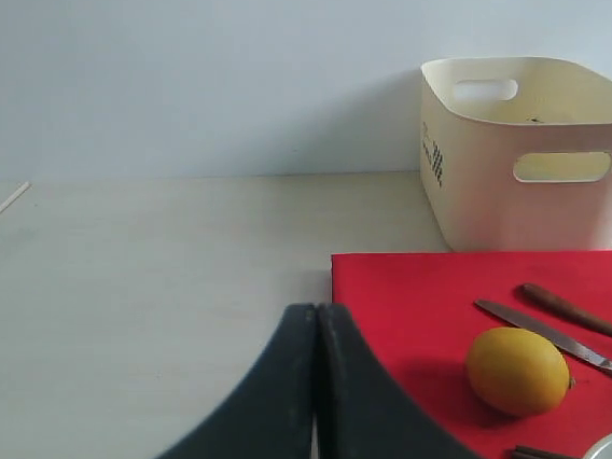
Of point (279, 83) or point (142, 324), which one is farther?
point (279, 83)

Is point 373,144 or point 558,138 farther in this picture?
point 373,144

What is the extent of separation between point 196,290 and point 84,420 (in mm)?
143

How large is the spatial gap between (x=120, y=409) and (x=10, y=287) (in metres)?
0.20

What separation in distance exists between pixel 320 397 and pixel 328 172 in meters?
0.58

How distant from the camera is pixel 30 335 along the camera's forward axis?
434mm

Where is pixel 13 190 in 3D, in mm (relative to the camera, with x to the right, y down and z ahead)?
(-366, -50, 676)

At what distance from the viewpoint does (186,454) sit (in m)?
0.07

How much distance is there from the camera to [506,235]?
449 mm

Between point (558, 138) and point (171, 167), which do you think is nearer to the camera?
point (558, 138)

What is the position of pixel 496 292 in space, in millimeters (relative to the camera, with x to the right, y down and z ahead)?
(146, 48, 409)

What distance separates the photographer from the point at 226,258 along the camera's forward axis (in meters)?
0.52

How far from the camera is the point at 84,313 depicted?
1.492ft

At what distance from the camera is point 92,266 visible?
1.688 ft

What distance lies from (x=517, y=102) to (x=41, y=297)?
1.801 feet

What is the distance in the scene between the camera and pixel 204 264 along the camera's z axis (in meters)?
0.51

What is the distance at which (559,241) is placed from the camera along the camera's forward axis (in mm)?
446

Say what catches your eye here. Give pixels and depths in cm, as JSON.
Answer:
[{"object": "thin pale strip", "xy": [0, 209], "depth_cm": 62.9}]
